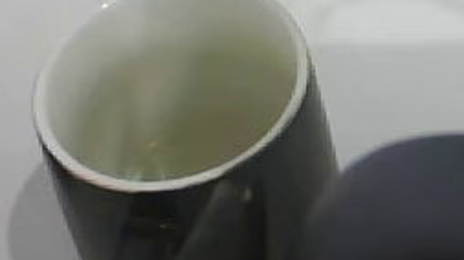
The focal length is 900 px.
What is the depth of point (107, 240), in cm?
24.6
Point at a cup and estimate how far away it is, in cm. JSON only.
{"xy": [180, 94], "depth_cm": 30.9}
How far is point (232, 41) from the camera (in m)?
0.292
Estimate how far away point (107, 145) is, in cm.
29.3
